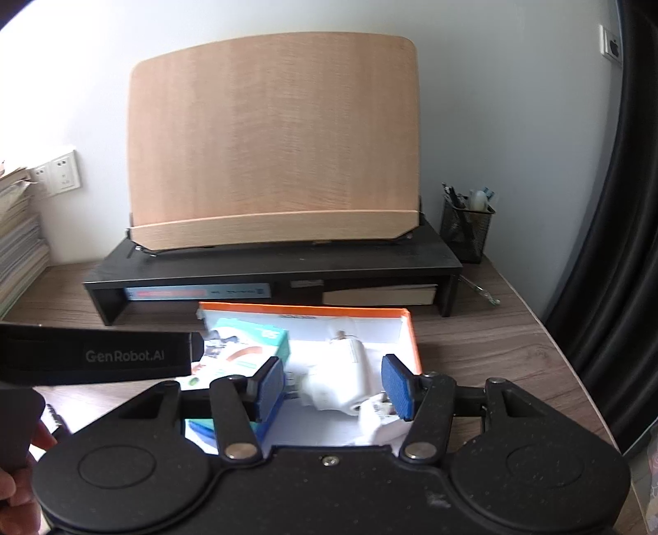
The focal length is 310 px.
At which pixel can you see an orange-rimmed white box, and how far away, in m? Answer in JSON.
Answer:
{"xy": [405, 329], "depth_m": 0.308}

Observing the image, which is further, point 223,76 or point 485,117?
point 485,117

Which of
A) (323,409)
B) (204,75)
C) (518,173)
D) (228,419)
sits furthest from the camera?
(518,173)

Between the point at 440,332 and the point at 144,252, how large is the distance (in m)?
0.407

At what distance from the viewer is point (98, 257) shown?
1.732ft

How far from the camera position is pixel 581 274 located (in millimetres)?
544

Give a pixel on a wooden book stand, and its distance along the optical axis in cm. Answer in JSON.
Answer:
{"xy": [271, 144], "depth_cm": 33.8}

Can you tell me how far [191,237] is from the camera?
1.176 ft

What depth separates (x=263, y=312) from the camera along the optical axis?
327 millimetres

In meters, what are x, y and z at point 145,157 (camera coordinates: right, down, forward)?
(-0.249, -0.175, 0.328)

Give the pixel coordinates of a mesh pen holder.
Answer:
(466, 230)

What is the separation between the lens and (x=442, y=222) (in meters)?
0.509

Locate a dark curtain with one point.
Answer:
(617, 246)

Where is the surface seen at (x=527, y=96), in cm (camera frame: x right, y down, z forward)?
(36.7, -35.9, 40.1)

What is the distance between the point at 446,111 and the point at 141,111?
0.471m

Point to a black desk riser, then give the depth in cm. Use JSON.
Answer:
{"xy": [271, 263], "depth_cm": 34.6}

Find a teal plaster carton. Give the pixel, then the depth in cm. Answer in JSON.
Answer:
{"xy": [263, 337], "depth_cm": 25.8}

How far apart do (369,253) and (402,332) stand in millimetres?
103

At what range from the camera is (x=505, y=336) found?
34.8cm

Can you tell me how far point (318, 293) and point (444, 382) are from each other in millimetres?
332

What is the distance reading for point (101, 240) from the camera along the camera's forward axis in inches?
20.03

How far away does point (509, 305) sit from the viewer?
1.303 feet

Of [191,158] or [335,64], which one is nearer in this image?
[335,64]
